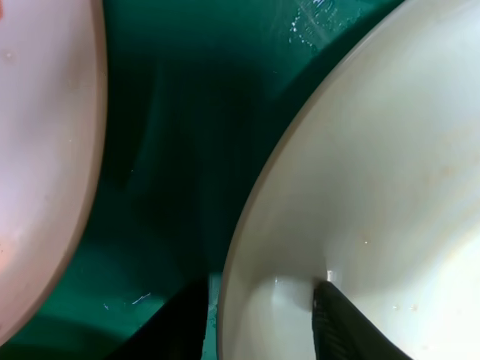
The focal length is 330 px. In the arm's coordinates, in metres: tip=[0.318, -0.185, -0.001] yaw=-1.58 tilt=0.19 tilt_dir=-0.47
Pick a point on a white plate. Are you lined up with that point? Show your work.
White plate: pixel (413, 204)
Going straight down, the gripper lands at: (257, 295)
Error right in the picture ≈ 0.045 m
Error up in the picture ≈ 0.027 m
Picture right, in the arm's axes = (cos(yaw), sin(yaw)) = (cos(-1.58), sin(-1.58)) = (-0.009, -1.000)
Picture up, in the arm's axes = (-sin(yaw), cos(yaw)) = (1.000, -0.009)
Move = error right × picture right + error up × picture up = 0.045 × (-0.009, -1.000) + 0.027 × (1.000, -0.009) = (0.027, -0.045) m
Target = tip + move = (0.318, -0.185) + (0.027, -0.045) = (0.345, -0.230) m
Distance to move = √(0.027² + (-0.045)²) = 0.052 m
Lined up (within 0.02 m)? 0.052 ≥ 0.02, so no
